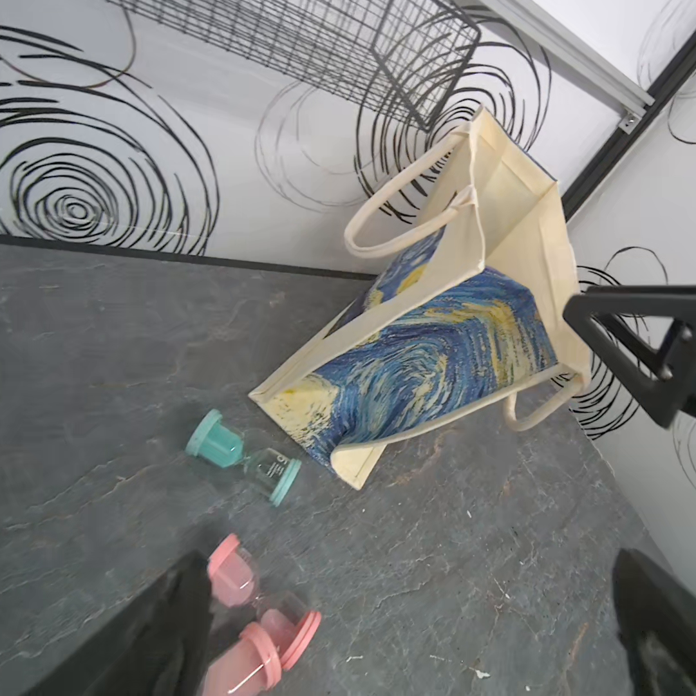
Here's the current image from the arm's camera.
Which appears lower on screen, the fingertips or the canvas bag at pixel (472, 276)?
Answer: the fingertips
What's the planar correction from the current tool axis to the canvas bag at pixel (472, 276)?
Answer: right by 4.8 centimetres; down by 3.4 centimetres
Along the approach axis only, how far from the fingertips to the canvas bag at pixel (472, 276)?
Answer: 24.6 centimetres
